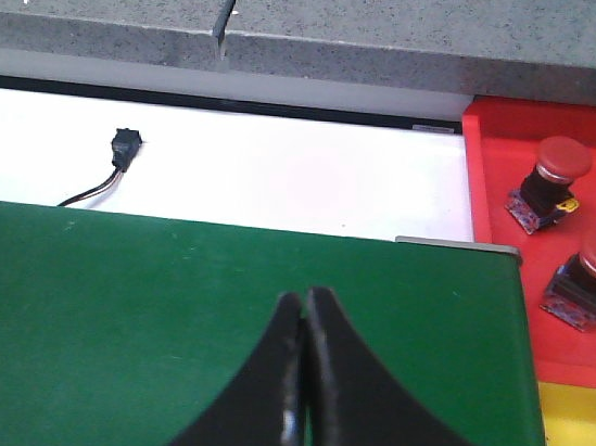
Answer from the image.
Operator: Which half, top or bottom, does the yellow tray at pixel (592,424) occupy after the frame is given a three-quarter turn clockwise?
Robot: top
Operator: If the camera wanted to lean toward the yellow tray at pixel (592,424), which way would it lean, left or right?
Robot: right
